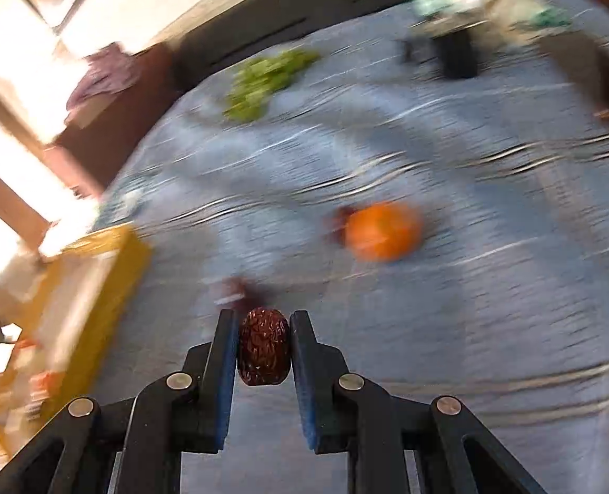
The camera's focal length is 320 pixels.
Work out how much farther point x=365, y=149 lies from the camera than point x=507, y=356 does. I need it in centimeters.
Just about 11.8 cm.

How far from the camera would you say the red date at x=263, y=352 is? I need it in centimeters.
Looks like 10.4 cm.

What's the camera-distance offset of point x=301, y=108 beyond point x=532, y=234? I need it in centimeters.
About 22.0 cm further away.

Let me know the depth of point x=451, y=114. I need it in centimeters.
Roughly 23.0 cm from the viewpoint.

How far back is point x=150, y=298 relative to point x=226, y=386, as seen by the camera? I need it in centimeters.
Something like 21.1 cm.

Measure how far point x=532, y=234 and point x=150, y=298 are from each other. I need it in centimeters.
About 31.9 cm apart.

